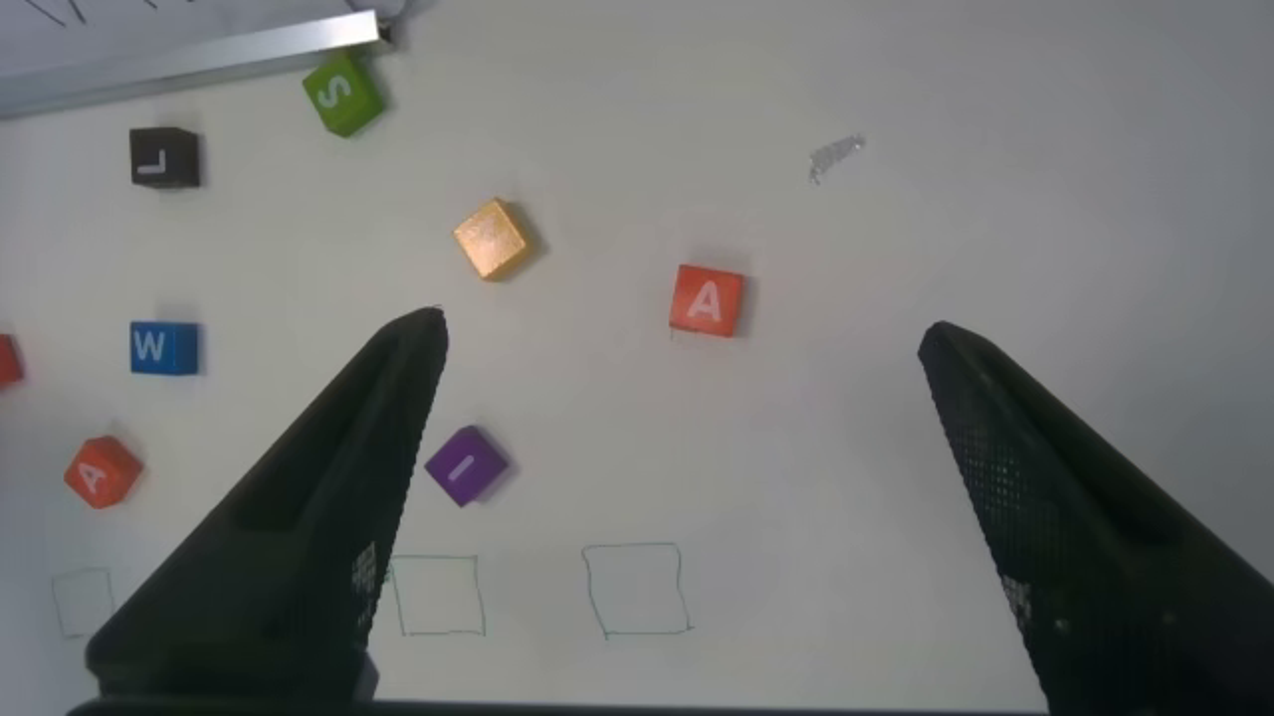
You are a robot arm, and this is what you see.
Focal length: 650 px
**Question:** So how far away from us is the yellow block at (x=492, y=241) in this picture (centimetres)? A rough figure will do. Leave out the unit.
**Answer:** 32

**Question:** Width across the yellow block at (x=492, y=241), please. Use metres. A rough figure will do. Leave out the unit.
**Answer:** 0.03

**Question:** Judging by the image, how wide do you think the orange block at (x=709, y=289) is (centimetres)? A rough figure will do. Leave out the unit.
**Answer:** 3

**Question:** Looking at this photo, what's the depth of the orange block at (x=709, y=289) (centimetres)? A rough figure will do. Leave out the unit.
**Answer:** 30

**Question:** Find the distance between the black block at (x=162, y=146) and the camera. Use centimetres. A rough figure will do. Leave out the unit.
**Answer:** 35

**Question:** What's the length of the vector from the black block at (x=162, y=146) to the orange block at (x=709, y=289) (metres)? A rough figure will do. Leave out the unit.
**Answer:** 0.31

